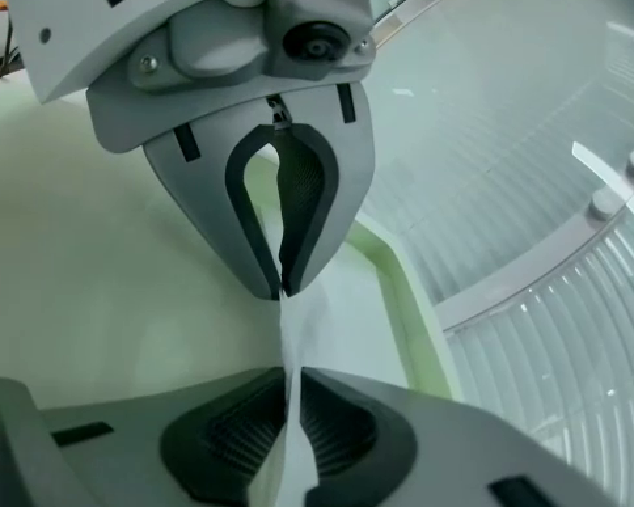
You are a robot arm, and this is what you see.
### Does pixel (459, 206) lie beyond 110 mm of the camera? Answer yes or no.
yes

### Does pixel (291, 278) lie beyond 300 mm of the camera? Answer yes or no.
no

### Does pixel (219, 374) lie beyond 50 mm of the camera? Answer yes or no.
yes

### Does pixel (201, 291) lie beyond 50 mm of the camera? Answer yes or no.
yes

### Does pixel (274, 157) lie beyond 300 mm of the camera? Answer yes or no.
no

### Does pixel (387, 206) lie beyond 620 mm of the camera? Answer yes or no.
no

